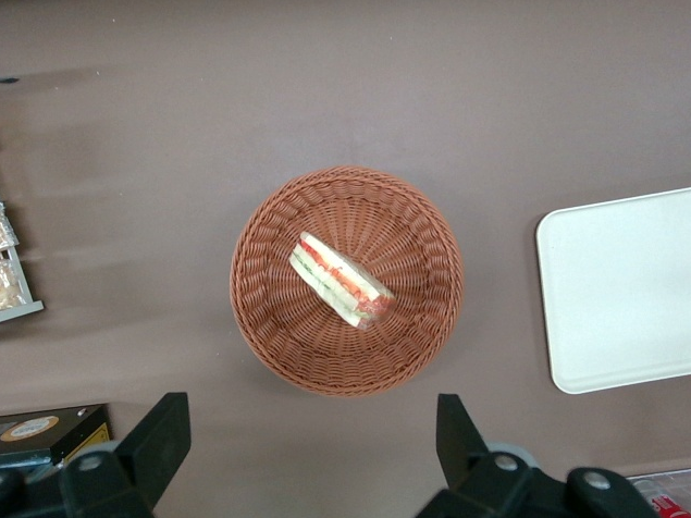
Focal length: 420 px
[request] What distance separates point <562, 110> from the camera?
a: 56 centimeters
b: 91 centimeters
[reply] a
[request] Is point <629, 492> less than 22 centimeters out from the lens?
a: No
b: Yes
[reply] b
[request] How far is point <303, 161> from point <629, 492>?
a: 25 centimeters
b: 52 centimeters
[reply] b
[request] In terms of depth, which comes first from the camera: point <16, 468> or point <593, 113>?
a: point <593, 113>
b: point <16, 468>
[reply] b
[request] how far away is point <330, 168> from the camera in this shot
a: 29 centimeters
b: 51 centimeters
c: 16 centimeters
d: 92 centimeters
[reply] b
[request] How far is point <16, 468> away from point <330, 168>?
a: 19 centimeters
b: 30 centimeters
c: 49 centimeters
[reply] c
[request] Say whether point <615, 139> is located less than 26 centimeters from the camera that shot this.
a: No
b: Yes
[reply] a
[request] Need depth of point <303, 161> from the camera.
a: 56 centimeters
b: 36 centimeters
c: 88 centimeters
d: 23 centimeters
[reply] a
